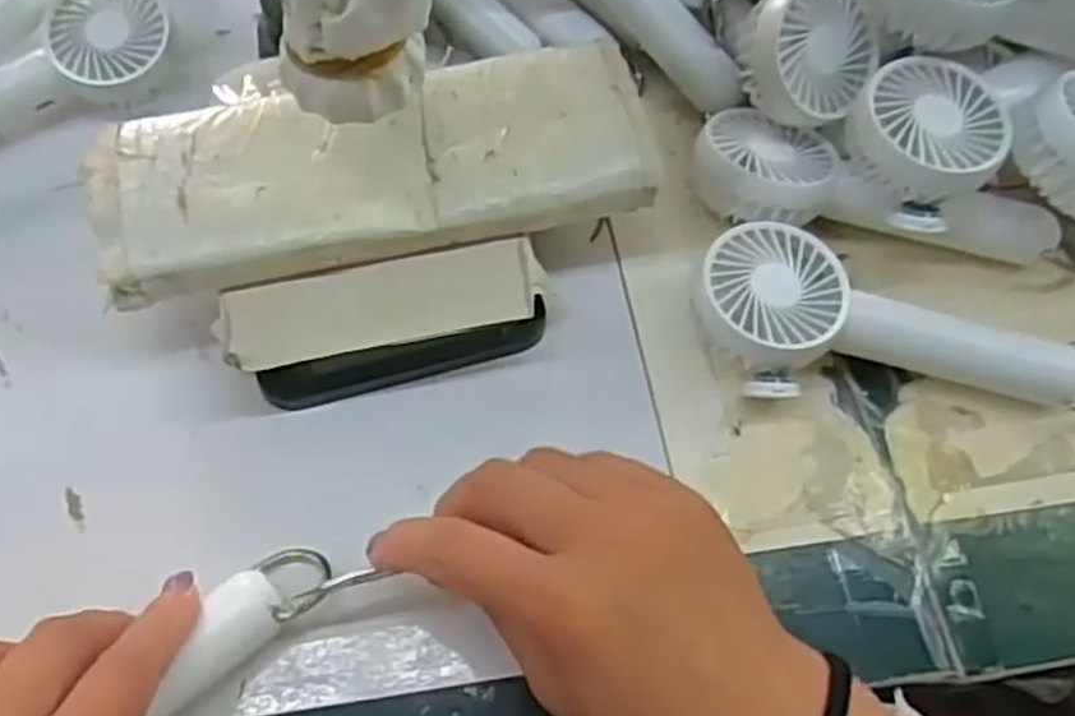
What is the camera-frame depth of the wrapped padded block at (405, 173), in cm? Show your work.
Edge pixels: (87, 210), (641, 105)
Physical size across the view: about 22.1 cm
Apparent size = sqrt((641 - 87)^2 + (210 - 105)^2) = 564 px
Focal length: about 940 px
Distance = focal length * physical size / apparent size = 940 * 22.1 / 564 = 36.8 cm
